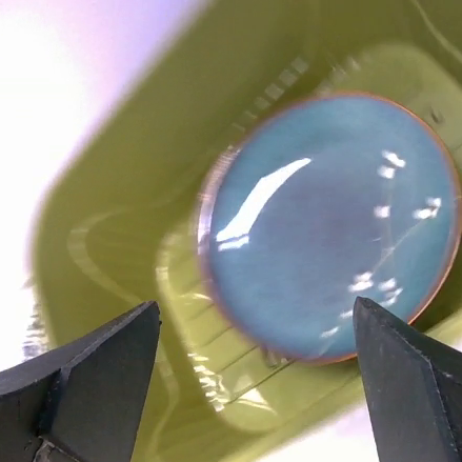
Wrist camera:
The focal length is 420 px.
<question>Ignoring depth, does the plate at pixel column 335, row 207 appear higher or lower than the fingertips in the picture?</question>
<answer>higher</answer>
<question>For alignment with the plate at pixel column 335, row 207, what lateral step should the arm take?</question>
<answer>right by 5.6 cm</answer>
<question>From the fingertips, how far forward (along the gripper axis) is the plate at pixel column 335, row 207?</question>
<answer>15.4 cm</answer>
